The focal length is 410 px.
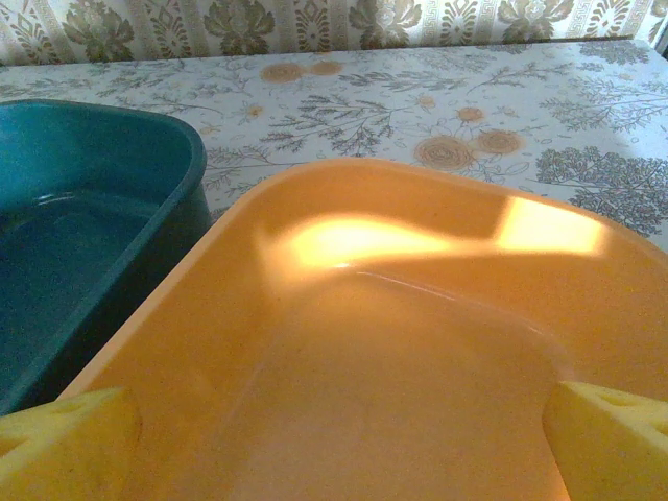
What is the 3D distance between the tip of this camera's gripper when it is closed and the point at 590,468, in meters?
0.051

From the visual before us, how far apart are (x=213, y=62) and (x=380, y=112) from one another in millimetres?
187

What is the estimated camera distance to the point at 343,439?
0.157 meters

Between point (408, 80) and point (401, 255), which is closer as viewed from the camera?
point (401, 255)

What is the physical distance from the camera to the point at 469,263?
0.593ft

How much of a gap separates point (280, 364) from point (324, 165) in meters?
0.088

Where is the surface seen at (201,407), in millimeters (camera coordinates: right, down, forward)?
(-53, 62, 159)

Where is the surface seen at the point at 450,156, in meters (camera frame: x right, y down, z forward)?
(0.077, -0.064, 0.278)

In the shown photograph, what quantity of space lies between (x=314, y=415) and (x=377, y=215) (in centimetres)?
8.9

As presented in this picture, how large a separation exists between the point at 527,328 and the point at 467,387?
0.132 ft

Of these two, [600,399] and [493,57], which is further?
[493,57]

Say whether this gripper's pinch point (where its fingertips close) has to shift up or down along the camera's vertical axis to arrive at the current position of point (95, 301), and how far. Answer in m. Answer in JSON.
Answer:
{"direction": "up", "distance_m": 0.019}

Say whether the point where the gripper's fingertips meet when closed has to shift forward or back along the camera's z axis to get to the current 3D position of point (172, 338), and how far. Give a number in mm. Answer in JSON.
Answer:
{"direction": "forward", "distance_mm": 44}

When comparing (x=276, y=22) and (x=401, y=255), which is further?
(x=276, y=22)

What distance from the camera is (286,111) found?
0.327 metres

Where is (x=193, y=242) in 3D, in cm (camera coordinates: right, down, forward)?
(-6.3, -0.3, 17.9)

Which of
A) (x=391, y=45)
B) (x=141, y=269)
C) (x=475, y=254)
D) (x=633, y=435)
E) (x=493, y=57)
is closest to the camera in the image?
(x=633, y=435)

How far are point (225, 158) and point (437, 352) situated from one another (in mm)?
198

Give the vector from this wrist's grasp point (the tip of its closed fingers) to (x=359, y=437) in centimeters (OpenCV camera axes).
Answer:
(0.8, 3.7, 6.4)

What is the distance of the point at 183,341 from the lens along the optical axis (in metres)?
0.143

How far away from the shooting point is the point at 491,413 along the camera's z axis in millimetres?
161

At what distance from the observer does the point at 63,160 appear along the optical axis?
242 mm

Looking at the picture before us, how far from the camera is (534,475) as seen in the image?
0.146 metres

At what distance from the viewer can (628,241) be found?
13.6cm

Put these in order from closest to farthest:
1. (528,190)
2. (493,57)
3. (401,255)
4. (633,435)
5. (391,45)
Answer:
(633,435) → (401,255) → (528,190) → (493,57) → (391,45)

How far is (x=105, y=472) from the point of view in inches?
3.19

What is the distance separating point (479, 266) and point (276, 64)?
29.9 cm
